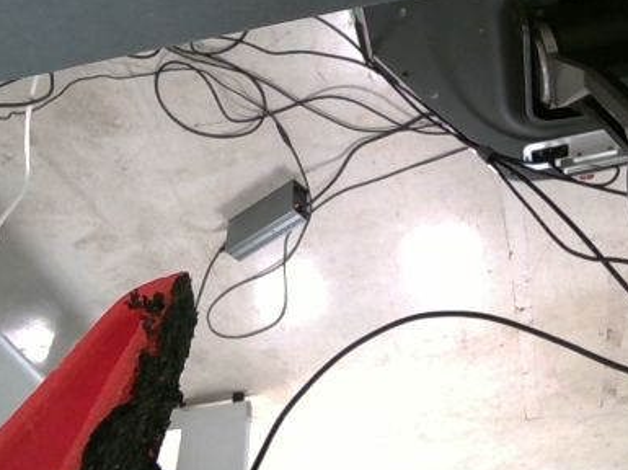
Input: How long would the small grey box at (281, 209) be if I held it up to a ruler?
Output: 0.23 metres or so.
